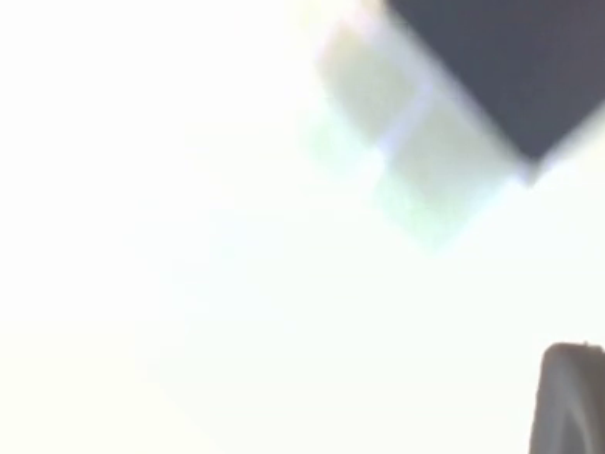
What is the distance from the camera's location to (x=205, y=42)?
1.053ft

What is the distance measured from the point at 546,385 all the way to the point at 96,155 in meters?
0.252

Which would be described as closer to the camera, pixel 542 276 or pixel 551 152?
pixel 551 152

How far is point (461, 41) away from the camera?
266 millimetres

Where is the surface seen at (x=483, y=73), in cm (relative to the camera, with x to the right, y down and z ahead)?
(5.0, -4.3, 26.6)

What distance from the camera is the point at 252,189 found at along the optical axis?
0.324 metres

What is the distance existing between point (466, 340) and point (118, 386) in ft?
0.414

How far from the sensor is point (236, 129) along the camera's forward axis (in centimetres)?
32.2

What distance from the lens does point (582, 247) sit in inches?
11.91

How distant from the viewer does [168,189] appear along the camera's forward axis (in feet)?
1.083

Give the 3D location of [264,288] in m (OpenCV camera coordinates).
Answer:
(-0.013, 0.022, 0.326)

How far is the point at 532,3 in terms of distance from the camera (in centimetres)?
26.1

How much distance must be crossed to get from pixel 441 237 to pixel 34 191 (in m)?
0.148

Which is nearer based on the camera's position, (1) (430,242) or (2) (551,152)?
(2) (551,152)

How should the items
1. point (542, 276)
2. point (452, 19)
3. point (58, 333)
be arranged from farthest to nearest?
point (58, 333) > point (542, 276) > point (452, 19)

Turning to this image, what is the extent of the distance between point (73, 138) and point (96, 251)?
42 mm

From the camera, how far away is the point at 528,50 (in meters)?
0.263

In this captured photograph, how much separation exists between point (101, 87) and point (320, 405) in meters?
0.136

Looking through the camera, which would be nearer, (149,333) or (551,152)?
(551,152)

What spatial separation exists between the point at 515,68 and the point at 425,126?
1.95 inches

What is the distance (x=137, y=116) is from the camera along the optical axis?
330 mm

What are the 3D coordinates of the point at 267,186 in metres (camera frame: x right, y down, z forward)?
(-0.012, -0.014, 0.322)

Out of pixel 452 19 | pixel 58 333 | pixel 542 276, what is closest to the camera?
pixel 452 19
